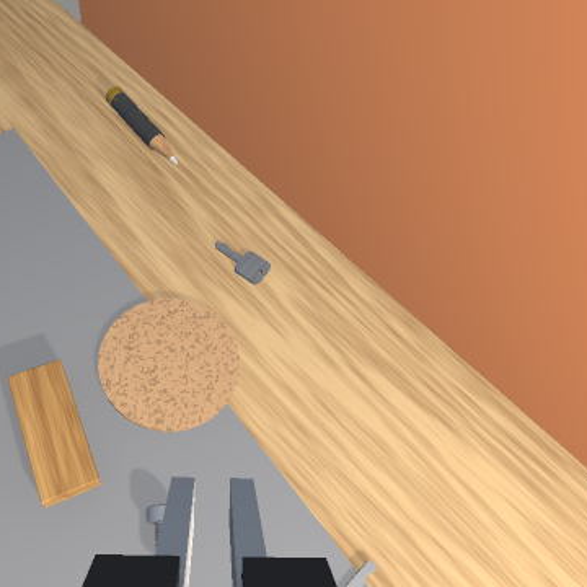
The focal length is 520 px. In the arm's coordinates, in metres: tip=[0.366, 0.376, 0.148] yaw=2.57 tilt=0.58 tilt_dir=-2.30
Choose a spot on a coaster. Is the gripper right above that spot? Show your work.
Coaster: at (168, 364)
Going straight down, the gripper lands at: (180, 547)
Error right in the picture ~ -0.014 m
Error up in the picture ~ 0.117 m
Picture right, in the arm's axes = (cos(yaw), sin(yaw)) = (cos(2.57), sin(2.57)) = (-0.841, 0.541)
Picture up, in the arm's axes = (-sin(yaw), cos(yaw)) = (-0.541, -0.841)
Move = error right * picture right + error up * picture up = -0.014 * (-0.841, 0.541) + 0.117 * (-0.541, -0.841) = (-0.052, -0.106) m
Target = tip + move = (0.366, 0.376) + (-0.052, -0.106) = (0.314, 0.270) m
Distance to move = sqrt((-0.052)**2 + (-0.106)**2) = 0.118 m
Lined up (within 0.02 m)? 0.118 >= 0.02, so no
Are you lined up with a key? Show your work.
Key: at (247, 263)
Going straight down, the gripper lands at: (180, 547)
Error right in the picture ~ 0.044 m
Error up in the picture ~ 0.209 m
Picture right, in the arm's axes = (cos(yaw), sin(yaw)) = (cos(2.57), sin(2.57)) = (-0.841, 0.541)
Picture up, in the arm's axes = (-sin(yaw), cos(yaw)) = (-0.541, -0.841)
Move = error right * picture right + error up * picture up = 0.044 * (-0.841, 0.541) + 0.209 * (-0.541, -0.841) = (-0.150, -0.152) m
Target = tip + move = (0.366, 0.376) + (-0.150, -0.152) = (0.216, 0.224) m
Distance to move = sqrt((-0.150)**2 + (-0.152)**2) = 0.214 m
Lined up (within 0.02 m)? 0.214 >= 0.02, so no
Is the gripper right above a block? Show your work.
Block: at (52, 432)
Going straight down, the gripper lands at: (180, 547)
Error right in the picture ~ -0.083 m
Error up in the picture ~ 0.061 m
Picture right, in the arm's axes = (cos(yaw), sin(yaw)) = (cos(2.57), sin(2.57)) = (-0.841, 0.541)
Picture up, in the arm's axes = (-sin(yaw), cos(yaw)) = (-0.541, -0.841)
Move = error right * picture right + error up * picture up = -0.083 * (-0.841, 0.541) + 0.061 * (-0.541, -0.841) = (0.037, -0.096) m
Target = tip + move = (0.366, 0.376) + (0.037, -0.096) = (0.403, 0.280) m
Distance to move = sqrt(0.037**2 + (-0.096)**2) = 0.103 m
Lined up (within 0.02 m)? 0.103 >= 0.02, so no
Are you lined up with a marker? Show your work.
Marker: at (139, 123)
Going straight down, the gripper lands at: (180, 547)
Error right in the picture ~ -0.055 m
Error up in the picture ~ 0.343 m
Picture right, in the arm's axes = (cos(yaw), sin(yaw)) = (cos(2.57), sin(2.57)) = (-0.841, 0.541)
Picture up, in the arm's axes = (-sin(yaw), cos(yaw)) = (-0.541, -0.841)
Move = error right * picture right + error up * picture up = -0.055 * (-0.841, 0.541) + 0.343 * (-0.541, -0.841) = (-0.139, -0.318) m
Target = tip + move = (0.366, 0.376) + (-0.139, -0.318) = (0.227, 0.058) m
Distance to move = sqrt((-0.139)**2 + (-0.318)**2) = 0.347 m
Lined up (within 0.02 m)? 0.347 >= 0.02, so no
